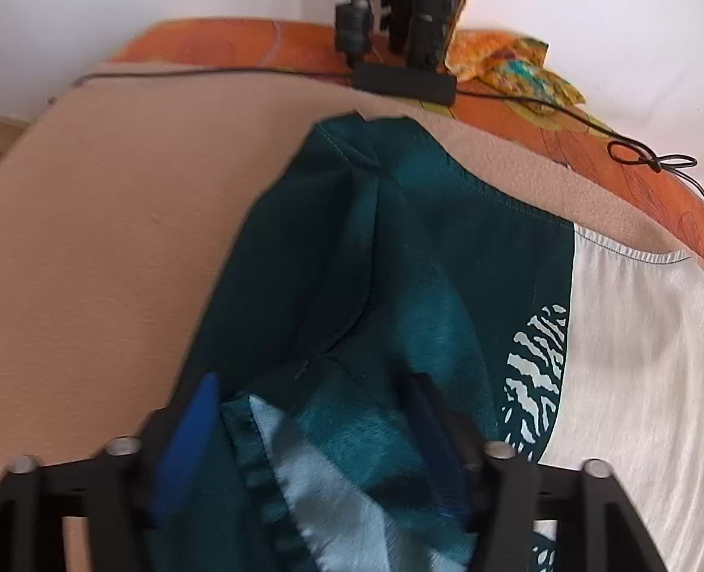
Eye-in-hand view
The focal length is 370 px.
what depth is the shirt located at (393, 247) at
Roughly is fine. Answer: 14 centimetres
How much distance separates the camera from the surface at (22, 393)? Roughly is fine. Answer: 12 centimetres
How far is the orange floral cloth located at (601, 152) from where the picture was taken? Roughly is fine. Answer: 21 centimetres
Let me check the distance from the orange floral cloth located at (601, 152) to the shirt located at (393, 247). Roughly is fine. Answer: 20 centimetres
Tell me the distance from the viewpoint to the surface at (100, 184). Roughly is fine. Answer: 17 centimetres
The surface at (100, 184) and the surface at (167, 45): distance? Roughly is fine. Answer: 17 centimetres
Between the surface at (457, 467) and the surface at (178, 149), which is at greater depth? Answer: The surface at (178, 149)
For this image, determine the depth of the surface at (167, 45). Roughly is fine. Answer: 24 centimetres
